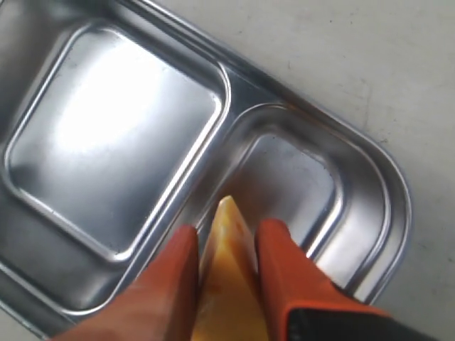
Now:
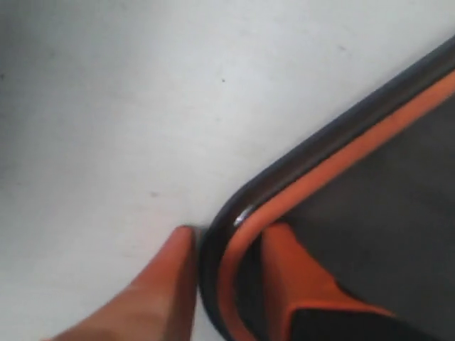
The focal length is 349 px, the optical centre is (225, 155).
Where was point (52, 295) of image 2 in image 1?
out of view
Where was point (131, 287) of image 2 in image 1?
on the gripper
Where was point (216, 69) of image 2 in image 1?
out of view
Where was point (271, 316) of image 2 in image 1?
on the gripper
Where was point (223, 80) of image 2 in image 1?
out of view
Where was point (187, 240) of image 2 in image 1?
on the gripper
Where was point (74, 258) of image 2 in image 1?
out of view
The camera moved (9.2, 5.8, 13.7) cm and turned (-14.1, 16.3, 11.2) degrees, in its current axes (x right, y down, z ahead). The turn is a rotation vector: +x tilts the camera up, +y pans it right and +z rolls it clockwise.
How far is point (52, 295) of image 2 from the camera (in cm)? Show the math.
In image 1: out of view, so can't triangulate
Depth by eye ≈ 12.2 cm
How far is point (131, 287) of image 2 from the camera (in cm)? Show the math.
In image 1: it moves with the camera, so can't triangulate
Depth by eye ≈ 8.0 cm
